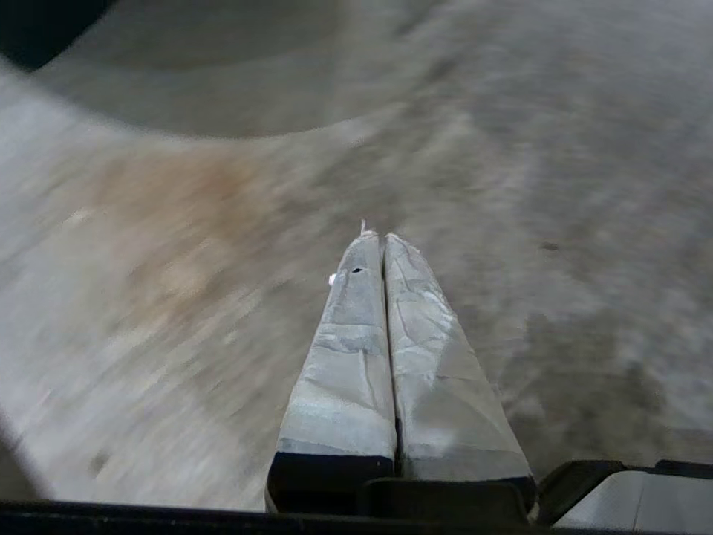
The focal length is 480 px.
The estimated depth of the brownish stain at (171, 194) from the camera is sixty-nine centimetres.
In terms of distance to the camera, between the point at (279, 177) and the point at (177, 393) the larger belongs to the point at (279, 177).
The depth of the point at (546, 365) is sixty-five centimetres.
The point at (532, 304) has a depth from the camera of sixty-eight centimetres.
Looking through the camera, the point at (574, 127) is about seventy-six centimetres away.
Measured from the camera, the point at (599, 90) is seventy-eight centimetres away.
